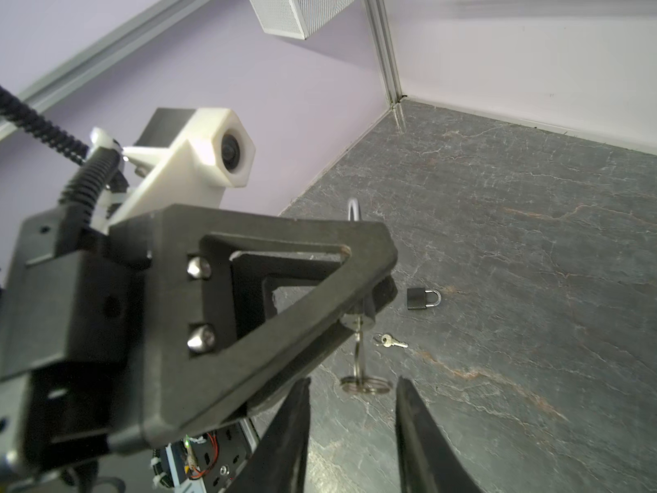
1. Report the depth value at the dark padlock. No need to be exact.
The scene depth at the dark padlock is 0.43 meters.
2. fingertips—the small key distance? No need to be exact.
The small key lies roughly 0.34 meters from the fingertips.
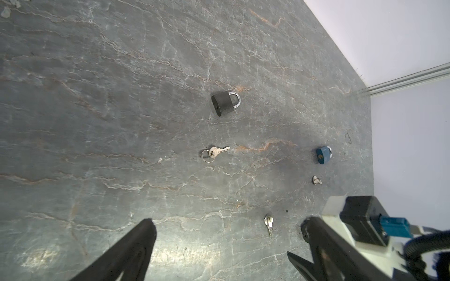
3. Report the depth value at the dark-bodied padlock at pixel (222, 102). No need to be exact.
The scene depth at the dark-bodied padlock at pixel (222, 102) is 0.25 meters.
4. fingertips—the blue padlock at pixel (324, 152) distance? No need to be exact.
The blue padlock at pixel (324, 152) lies roughly 0.39 meters from the fingertips.
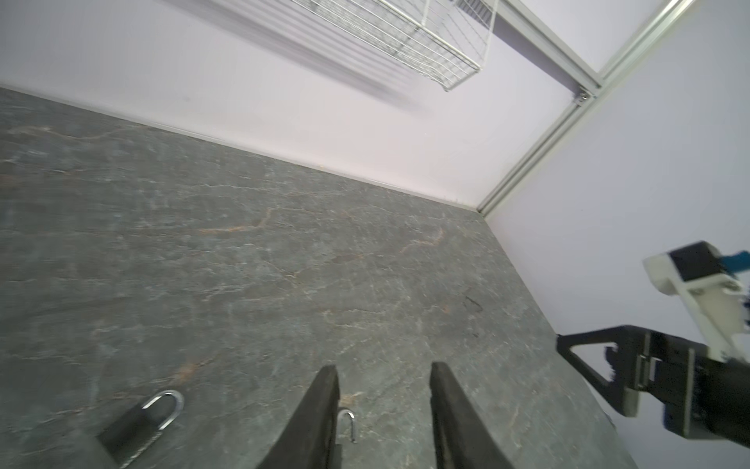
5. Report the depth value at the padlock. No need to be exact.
The scene depth at the padlock is 0.21 meters.
